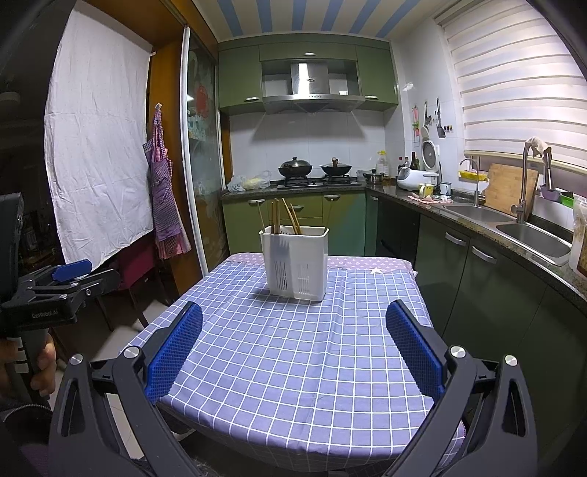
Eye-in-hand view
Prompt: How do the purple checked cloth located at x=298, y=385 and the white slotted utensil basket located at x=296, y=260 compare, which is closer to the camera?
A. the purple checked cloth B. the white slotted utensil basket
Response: A

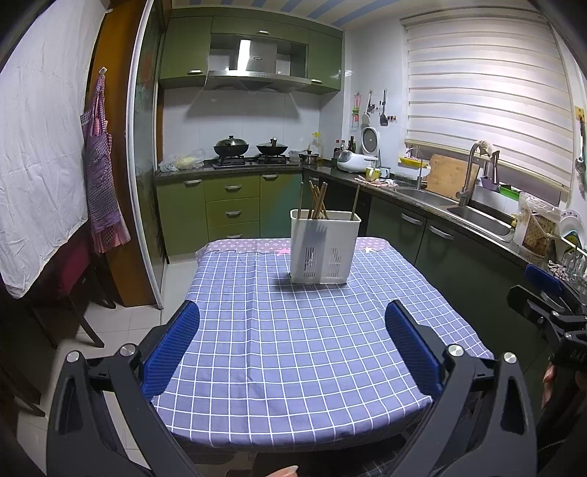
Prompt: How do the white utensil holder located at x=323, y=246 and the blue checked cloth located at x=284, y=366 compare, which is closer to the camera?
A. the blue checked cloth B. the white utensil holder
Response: A

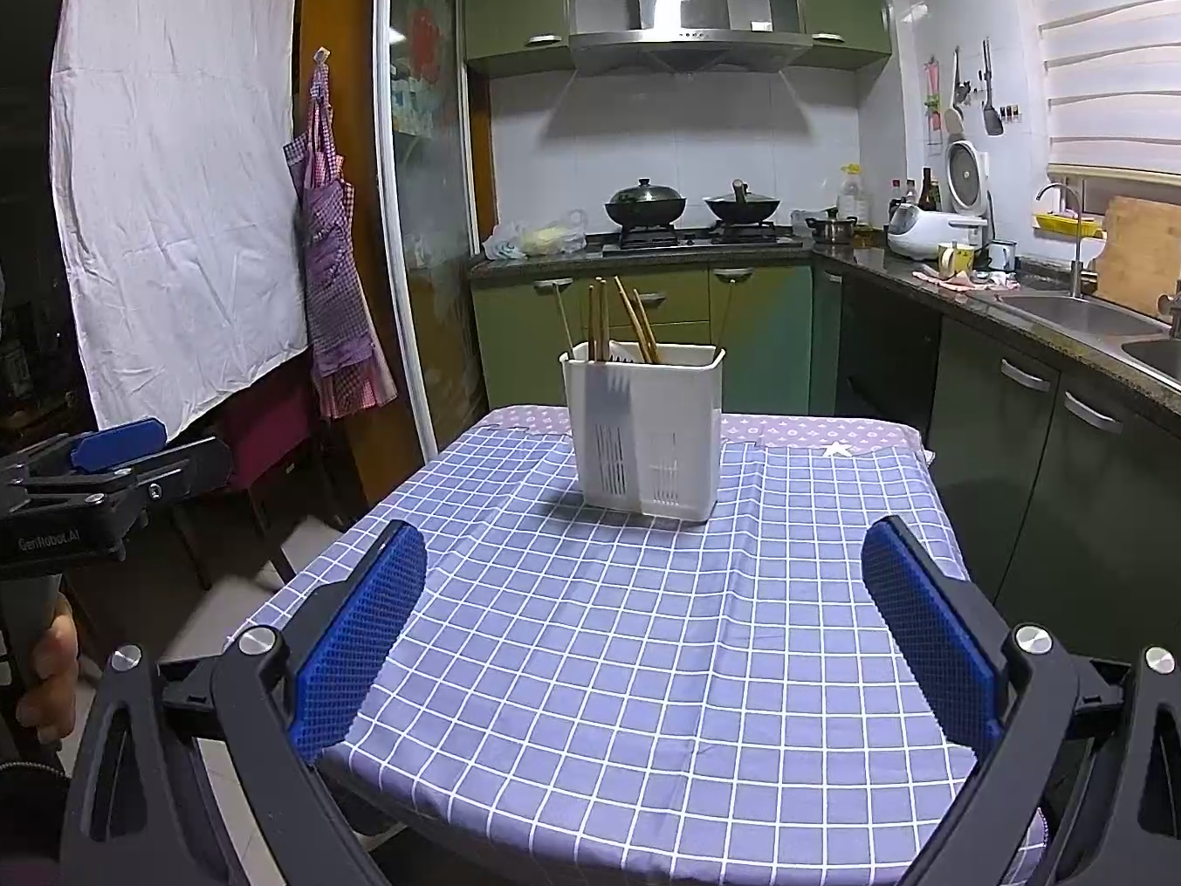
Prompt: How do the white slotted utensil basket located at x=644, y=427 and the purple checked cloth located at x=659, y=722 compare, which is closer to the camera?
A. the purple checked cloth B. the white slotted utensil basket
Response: A

